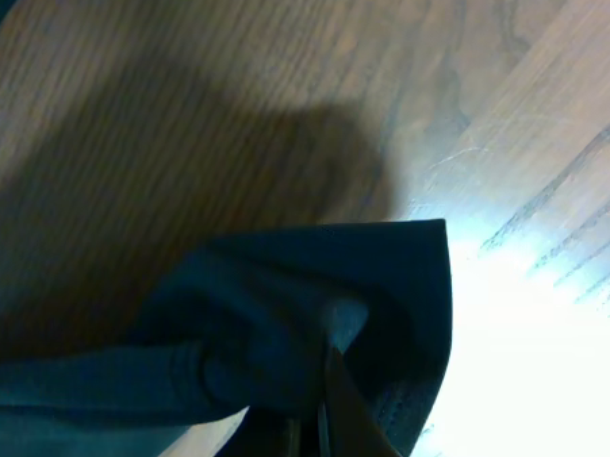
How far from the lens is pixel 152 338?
19.0 centimetres

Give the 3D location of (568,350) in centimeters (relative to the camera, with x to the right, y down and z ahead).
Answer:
(12.5, 5.8, 20.6)

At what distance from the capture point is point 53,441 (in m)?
0.203

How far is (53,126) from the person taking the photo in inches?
7.17

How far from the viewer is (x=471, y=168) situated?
18.3cm

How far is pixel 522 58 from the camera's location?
0.170m

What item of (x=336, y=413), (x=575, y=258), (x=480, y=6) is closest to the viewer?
(x=336, y=413)

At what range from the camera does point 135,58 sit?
17.4 cm

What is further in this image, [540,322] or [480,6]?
[540,322]

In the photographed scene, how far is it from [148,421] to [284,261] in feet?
0.307

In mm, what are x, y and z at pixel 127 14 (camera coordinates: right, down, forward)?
(-69, -84, 169)

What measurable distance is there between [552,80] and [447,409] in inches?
6.19

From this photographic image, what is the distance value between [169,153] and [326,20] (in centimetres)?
8.3

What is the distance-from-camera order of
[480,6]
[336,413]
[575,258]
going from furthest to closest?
[575,258] > [480,6] > [336,413]

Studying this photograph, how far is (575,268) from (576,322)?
27mm

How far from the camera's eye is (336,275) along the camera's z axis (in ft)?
0.555

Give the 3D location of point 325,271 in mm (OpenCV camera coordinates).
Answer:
(8, 16, 169)

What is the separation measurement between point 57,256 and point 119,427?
0.081 meters

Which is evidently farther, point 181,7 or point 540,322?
point 540,322

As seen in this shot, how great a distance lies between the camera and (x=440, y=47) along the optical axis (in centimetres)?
17.0

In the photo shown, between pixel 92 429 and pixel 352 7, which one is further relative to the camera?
pixel 92 429

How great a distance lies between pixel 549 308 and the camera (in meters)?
0.200

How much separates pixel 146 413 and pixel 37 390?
52 mm
